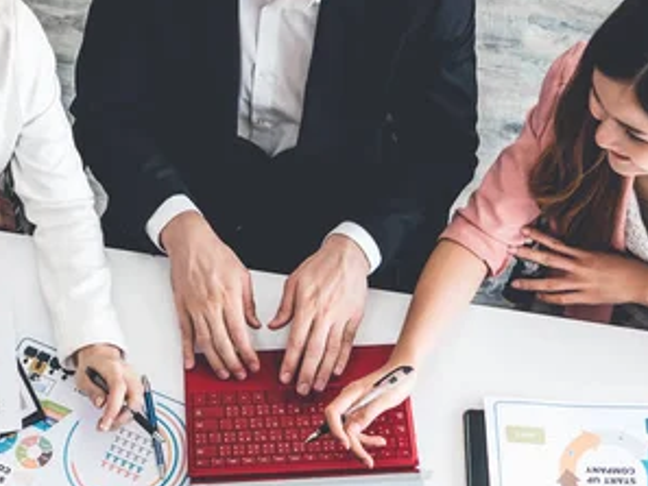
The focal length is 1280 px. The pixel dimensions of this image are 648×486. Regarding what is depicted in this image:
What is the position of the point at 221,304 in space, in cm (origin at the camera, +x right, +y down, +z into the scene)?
(-13, 8, 166)

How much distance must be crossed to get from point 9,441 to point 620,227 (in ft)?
2.89

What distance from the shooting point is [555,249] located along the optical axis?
1.85 m

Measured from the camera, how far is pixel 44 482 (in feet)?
5.09

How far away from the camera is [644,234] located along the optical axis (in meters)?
1.82

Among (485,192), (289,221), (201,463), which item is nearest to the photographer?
(201,463)

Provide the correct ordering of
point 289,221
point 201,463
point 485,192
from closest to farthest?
point 201,463, point 485,192, point 289,221

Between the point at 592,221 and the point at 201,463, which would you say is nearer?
the point at 201,463

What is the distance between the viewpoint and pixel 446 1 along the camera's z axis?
5.94ft

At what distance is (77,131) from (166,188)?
0.21 m

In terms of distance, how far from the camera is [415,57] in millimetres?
1895

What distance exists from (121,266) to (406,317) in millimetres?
396

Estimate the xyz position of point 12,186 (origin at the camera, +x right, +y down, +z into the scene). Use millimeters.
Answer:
(-500, -90, 2022)

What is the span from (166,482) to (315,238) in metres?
0.68

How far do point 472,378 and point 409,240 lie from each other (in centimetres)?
38

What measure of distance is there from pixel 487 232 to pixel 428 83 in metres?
0.26

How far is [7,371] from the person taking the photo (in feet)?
5.33

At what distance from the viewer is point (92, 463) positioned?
5.15 ft

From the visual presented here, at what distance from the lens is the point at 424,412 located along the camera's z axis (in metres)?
1.64

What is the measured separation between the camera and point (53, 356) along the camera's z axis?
165 cm

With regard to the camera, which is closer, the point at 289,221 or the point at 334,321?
the point at 334,321

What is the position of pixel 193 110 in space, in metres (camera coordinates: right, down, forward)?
(-0.21, -0.21, 2.02)

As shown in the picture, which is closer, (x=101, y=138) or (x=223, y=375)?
(x=223, y=375)
